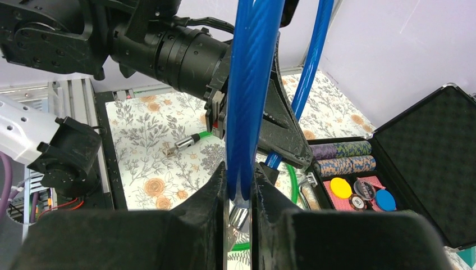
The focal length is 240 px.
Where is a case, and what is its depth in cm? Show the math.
Position in the image: (424, 143)
Edges: (392, 193), (461, 90)
Size in pixels = sqrt((461 - 392)^2 + (193 - 90)^2) = 124 px
Physical size ≈ 26.6 cm
Distance = focal length * physical size / size in pixels = 240 * 26.6 / 124 = 51.5 cm
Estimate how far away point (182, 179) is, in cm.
49.8
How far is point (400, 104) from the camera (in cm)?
66.6
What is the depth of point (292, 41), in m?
0.830
